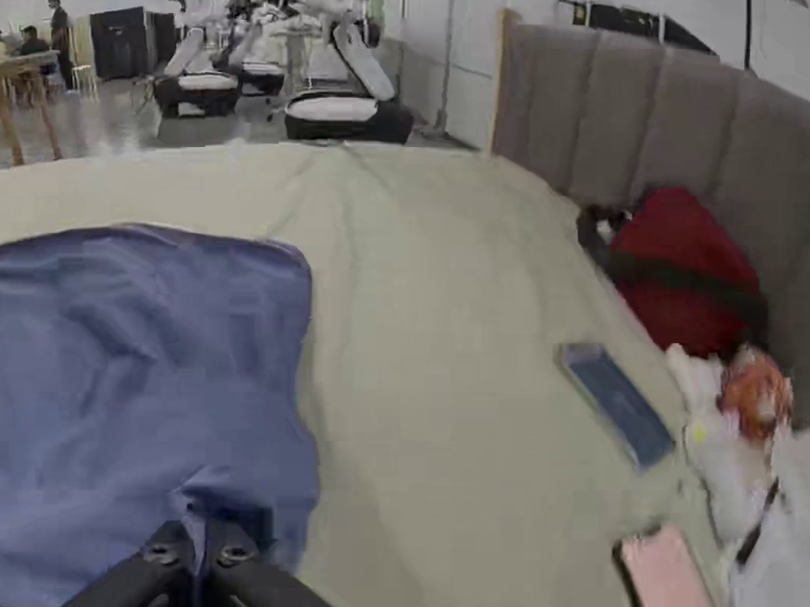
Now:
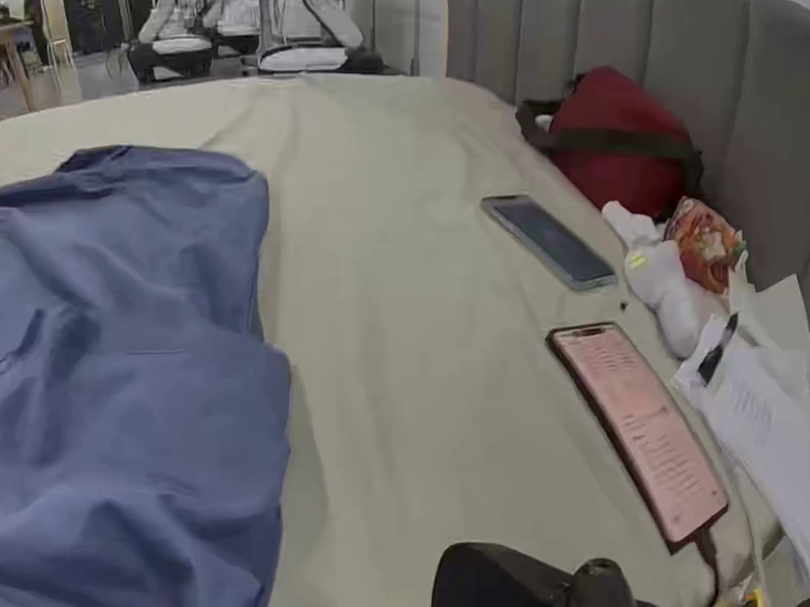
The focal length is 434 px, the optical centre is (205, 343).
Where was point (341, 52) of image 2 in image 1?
[371, 104]
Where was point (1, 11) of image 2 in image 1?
[29, 31]
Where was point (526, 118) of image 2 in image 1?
[586, 225]
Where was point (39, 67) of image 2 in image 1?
[62, 90]
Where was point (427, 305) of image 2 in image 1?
[508, 518]
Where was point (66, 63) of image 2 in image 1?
[89, 89]
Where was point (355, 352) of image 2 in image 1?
[438, 589]
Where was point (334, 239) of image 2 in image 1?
[414, 418]
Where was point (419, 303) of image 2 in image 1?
[501, 515]
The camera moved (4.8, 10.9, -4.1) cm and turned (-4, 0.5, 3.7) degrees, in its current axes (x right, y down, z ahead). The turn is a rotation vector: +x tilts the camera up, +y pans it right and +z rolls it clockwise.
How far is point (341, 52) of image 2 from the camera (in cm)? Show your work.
In image 1: (371, 104)
Lens distortion: too large to triangulate
Depth by eye ≈ 196.6 cm
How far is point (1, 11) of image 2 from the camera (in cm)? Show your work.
In image 1: (29, 31)
Lens distortion: too large to triangulate
Depth by eye ≈ 466.4 cm
